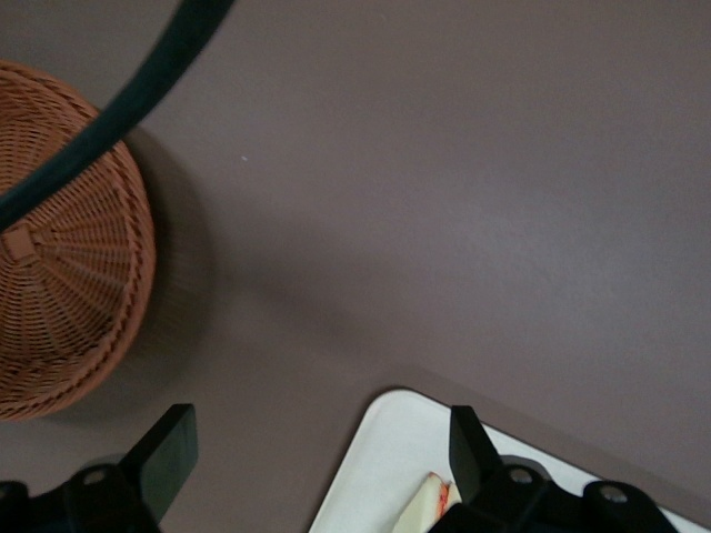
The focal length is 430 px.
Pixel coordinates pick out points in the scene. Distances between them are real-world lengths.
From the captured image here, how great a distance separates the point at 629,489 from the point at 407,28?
1.181 ft

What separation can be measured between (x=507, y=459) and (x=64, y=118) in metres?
0.470

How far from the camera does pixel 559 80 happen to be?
344 mm

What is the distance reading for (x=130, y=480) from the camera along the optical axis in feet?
0.365

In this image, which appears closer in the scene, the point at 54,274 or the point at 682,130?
the point at 682,130

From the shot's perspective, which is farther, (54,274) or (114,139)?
(54,274)

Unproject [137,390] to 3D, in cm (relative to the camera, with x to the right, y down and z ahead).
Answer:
(-20.8, 11.1, 40.2)

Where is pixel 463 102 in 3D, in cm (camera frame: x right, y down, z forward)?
(8.7, -14.0, 35.3)

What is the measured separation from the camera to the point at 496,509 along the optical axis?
0.299 feet

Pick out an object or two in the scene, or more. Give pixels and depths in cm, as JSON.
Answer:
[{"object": "sandwich", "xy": [428, 505], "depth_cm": 37.8}, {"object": "basket", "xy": [67, 289], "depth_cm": 38.2}]

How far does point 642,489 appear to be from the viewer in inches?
14.27

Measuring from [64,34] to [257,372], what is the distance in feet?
1.139

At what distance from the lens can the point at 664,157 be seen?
34.1cm

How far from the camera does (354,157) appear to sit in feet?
1.199

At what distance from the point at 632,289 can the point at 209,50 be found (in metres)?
0.410

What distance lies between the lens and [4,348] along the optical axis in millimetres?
398

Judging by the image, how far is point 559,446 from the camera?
0.367 meters

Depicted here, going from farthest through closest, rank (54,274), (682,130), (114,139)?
1. (54,274)
2. (682,130)
3. (114,139)
